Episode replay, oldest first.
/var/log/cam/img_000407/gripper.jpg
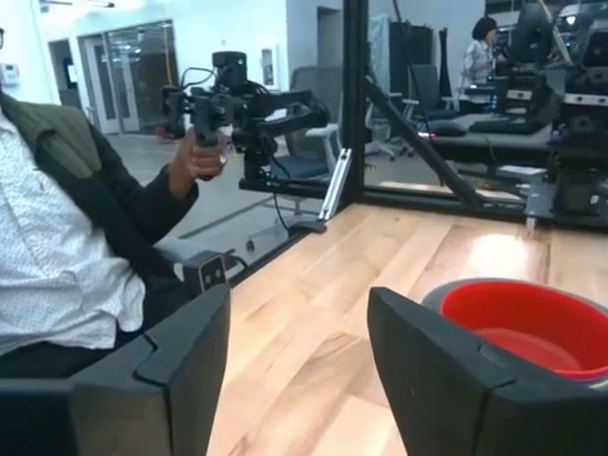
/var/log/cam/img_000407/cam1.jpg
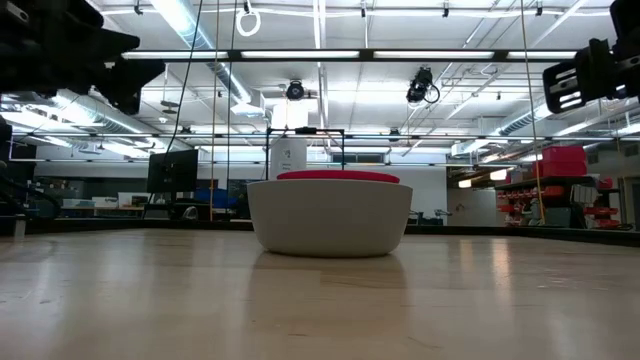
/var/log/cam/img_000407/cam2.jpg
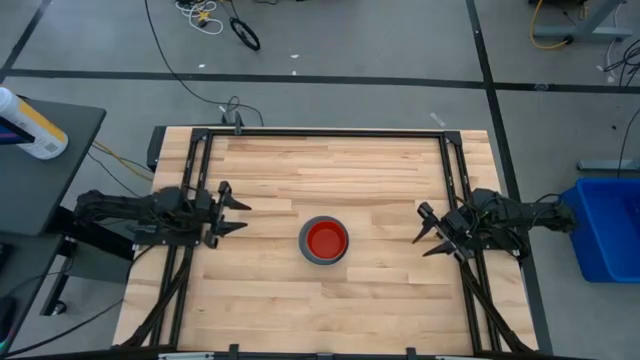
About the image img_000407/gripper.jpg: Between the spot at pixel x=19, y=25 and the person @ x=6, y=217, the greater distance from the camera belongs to the spot at pixel x=19, y=25.
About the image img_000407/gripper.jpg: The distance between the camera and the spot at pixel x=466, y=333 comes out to 0.079 metres.
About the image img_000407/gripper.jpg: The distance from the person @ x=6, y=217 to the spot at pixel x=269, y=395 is 0.540 metres.
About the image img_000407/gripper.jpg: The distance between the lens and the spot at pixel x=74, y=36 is 4.454 metres.
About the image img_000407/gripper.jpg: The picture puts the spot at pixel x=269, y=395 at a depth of 0.339 metres.
